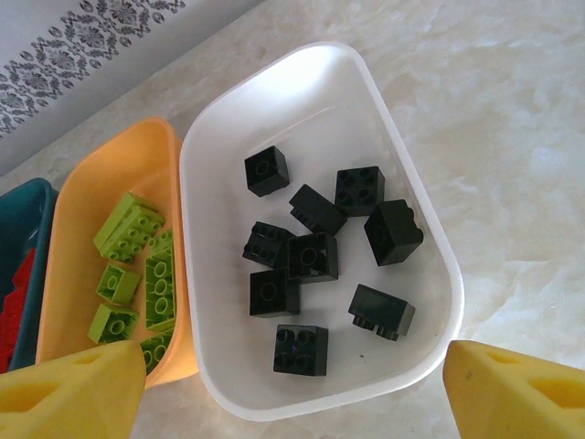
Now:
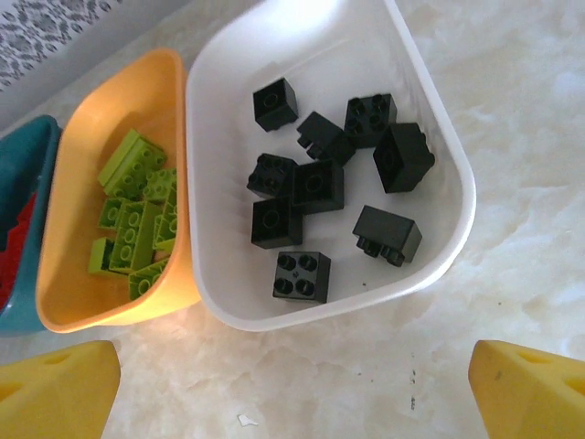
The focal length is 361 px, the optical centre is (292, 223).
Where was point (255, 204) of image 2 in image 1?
[252, 275]
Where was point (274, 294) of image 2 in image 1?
[275, 369]
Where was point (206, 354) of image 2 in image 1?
[209, 424]
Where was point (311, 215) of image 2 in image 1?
[307, 284]
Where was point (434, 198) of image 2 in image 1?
[425, 271]
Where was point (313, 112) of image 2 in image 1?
[305, 185]
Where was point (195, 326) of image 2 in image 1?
[196, 394]
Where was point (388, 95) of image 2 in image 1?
[376, 167]
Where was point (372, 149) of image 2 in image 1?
[363, 219]
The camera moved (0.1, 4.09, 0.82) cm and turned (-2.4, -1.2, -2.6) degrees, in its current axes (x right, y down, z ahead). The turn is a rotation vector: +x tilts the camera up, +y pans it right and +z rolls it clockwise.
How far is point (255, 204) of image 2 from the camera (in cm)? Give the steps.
Match in image 1: (252, 275)
Lens distortion: small
With the camera's turn undone = (252, 275) rotated by (2.4, 1.2, 2.6) degrees = (258, 258)
Disparity in y = 258 − 204 = 54 px
Pixels from centre = 258 − 223 = 35 px
Depth = (focal length × move down − pixels from centre × move ahead) / disparity = (361 × 4.09 − 35 × 0.82) / 54 = (1476.49 − 28.7) / 54 = 1447.79 / 54 = 26.8 cm
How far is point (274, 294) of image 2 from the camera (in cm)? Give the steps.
Match in image 1: (275, 369)
Lens distortion: small
With the camera's turn undone = (275, 369) rotated by (2.4, 1.2, 2.6) degrees = (277, 351)
Disparity in y = 351 − 294 = 57 px
Pixels from centre = 351 − 223 = 128 px
Depth = (focal length × move down − pixels from centre × move ahead) / disparity = (361 × 4.09 − 128 × 0.82) / 57 = (1476.49 − 104.96) / 57 = 1371.53 / 57 = 24.1 cm
